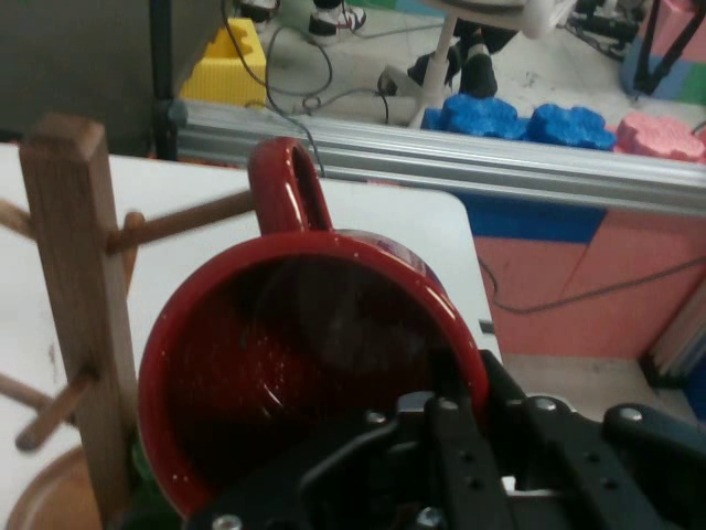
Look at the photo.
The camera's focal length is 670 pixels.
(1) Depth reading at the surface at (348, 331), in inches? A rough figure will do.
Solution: The surface at (348, 331) is at a depth of 9 inches.
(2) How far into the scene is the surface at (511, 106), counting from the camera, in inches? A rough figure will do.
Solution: The scene depth at the surface at (511, 106) is 43 inches.
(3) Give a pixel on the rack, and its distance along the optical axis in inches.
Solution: (76, 330), 11 inches
